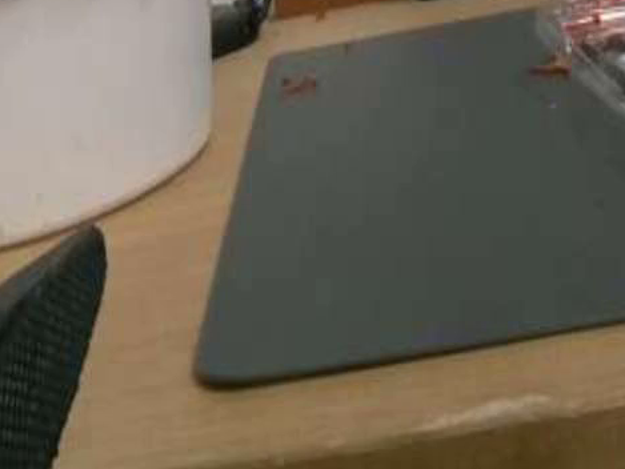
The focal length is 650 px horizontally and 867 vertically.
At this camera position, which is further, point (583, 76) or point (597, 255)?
point (583, 76)

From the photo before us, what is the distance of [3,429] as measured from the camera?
3.45 inches

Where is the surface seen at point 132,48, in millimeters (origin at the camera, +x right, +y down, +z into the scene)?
(-84, -65, 300)

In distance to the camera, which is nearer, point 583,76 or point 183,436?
point 183,436

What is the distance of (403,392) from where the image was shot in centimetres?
17.5

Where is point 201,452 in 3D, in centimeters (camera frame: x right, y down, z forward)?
(-2.8, 4.2, 17.1)

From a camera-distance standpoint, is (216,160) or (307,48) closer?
(216,160)

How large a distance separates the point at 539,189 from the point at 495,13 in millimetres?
346

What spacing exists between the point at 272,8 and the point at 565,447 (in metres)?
0.64

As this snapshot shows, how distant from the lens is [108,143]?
308mm

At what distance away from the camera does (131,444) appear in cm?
18.0

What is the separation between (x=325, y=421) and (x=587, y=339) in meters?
0.07

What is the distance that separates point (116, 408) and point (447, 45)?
13.83 inches

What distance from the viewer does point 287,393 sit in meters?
0.18

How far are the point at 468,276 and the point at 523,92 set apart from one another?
17.1 centimetres

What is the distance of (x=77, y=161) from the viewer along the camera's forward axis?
0.990 feet

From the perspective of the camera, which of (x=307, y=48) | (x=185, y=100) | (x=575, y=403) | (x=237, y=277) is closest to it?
(x=575, y=403)

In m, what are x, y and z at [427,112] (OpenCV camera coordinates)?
(0.063, -0.050, 0.353)

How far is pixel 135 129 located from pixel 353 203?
0.12m

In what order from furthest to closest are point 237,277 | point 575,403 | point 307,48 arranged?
point 307,48 → point 237,277 → point 575,403

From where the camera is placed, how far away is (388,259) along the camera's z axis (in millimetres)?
230

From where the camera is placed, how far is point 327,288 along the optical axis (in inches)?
8.74

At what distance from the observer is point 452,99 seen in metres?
0.37
